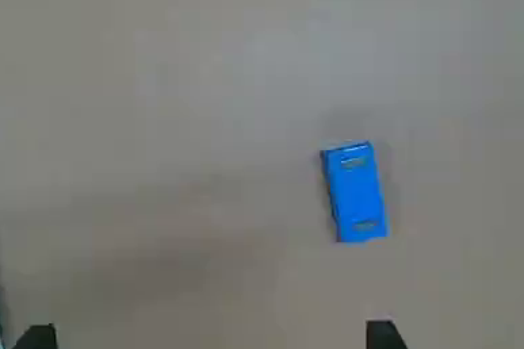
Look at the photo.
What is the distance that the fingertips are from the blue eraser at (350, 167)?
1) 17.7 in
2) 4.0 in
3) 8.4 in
1
